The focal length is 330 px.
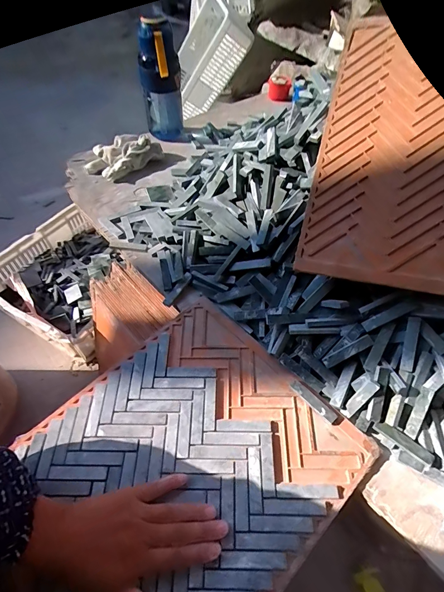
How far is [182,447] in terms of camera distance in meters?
0.380

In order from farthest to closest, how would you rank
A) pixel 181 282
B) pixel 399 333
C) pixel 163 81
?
pixel 163 81 → pixel 181 282 → pixel 399 333

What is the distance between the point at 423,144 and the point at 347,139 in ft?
0.267

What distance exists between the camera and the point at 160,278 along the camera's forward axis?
0.498 meters

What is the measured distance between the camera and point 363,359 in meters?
0.396

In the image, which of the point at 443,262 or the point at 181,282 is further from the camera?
the point at 181,282

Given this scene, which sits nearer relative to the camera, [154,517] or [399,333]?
[154,517]

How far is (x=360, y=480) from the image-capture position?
35.6 cm

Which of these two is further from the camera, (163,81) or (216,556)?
(163,81)

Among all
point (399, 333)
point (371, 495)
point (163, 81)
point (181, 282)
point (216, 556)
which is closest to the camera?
point (216, 556)

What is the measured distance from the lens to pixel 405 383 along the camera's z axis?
36.6 cm

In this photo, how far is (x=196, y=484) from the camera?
35.6cm

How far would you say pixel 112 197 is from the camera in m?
0.581

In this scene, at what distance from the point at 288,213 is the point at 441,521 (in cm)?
38.3

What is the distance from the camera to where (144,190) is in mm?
594

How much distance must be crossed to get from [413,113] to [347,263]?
18.6 centimetres

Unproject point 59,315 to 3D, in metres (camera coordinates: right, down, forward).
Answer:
(-0.438, 0.052, 0.885)

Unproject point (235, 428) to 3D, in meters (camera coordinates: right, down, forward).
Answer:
(0.016, 0.158, 0.390)

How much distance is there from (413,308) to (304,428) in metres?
0.188

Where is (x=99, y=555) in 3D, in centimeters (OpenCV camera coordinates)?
(-11.0, 23.4, 29.6)

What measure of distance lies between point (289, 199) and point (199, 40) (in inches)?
31.83

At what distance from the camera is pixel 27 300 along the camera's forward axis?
881 mm

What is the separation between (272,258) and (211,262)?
0.096 meters
